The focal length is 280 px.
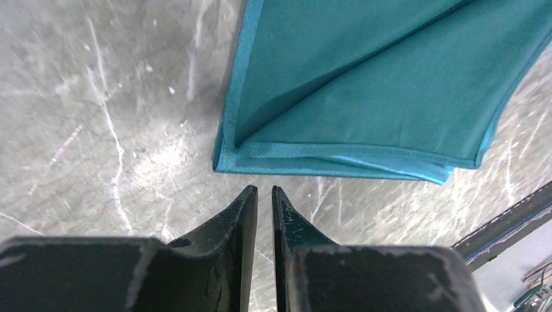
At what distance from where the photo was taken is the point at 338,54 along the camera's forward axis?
178 millimetres

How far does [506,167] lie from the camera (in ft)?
1.11

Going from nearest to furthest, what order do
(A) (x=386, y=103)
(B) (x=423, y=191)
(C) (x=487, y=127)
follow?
(A) (x=386, y=103), (C) (x=487, y=127), (B) (x=423, y=191)

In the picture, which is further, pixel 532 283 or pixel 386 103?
pixel 532 283

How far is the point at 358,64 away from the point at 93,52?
6.09 inches

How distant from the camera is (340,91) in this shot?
0.627 feet

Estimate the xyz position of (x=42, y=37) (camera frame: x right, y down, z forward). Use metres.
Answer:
(-0.104, -0.054, 0.124)

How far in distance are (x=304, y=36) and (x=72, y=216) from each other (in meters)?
0.18

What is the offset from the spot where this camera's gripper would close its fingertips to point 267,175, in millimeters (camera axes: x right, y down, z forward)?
(0, -4, 60)

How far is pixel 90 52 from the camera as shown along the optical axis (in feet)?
0.44

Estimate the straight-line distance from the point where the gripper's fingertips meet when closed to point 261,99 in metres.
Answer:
0.06

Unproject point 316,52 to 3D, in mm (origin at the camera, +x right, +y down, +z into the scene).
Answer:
(25, -64, 172)

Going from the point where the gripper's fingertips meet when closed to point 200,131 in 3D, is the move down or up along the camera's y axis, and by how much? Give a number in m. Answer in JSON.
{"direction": "up", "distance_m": 0.034}

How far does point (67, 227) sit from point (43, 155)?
0.169ft

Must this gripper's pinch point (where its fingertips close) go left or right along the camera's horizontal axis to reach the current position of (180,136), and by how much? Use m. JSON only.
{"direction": "left", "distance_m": 0.051}

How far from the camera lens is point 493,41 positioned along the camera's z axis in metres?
0.22

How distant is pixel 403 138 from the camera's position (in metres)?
0.23

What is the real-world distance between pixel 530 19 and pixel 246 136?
0.797ft

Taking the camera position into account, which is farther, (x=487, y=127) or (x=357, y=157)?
(x=487, y=127)

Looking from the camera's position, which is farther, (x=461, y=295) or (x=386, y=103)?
(x=386, y=103)

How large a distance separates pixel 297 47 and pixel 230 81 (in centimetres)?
4.5

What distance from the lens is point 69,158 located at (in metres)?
0.15

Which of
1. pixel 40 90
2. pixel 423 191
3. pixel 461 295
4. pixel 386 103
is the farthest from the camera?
pixel 423 191

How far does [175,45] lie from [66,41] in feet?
0.16

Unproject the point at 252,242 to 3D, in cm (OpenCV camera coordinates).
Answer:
(-1.0, 3.8, 12.6)

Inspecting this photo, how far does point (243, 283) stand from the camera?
0.09m

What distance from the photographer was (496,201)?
37.6cm
